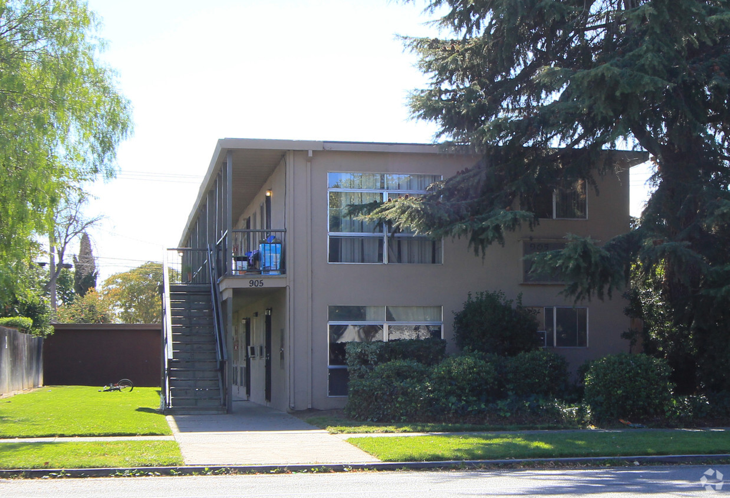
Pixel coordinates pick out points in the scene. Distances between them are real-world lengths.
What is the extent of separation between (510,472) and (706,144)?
353 inches

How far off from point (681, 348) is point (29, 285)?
16.1 m

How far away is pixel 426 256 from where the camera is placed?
18859 millimetres

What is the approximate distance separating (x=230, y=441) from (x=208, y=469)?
2.57m

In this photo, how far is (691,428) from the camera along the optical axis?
47.8 feet

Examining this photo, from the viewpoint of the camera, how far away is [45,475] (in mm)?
9695

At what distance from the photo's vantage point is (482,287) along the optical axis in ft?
62.0

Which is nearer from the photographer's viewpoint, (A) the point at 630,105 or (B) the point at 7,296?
(A) the point at 630,105

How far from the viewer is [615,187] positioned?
786 inches

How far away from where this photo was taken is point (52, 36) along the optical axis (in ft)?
54.5

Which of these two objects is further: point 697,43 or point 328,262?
point 328,262

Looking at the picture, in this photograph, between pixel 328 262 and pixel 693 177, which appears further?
pixel 328 262

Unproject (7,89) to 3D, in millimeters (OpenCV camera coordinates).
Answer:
(-7179, -3190, 15188)

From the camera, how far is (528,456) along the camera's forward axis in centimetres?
1104

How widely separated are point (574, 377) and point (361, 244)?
20.6 feet

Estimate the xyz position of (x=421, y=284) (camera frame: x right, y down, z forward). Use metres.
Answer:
(1.39, 0.86, 18.62)

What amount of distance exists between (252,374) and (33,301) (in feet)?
33.6

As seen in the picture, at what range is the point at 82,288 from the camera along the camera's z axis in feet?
229

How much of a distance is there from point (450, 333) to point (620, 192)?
6.00m

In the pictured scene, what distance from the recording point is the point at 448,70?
1730cm

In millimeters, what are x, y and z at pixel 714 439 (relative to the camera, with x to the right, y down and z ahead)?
(5778, 3150, 12492)
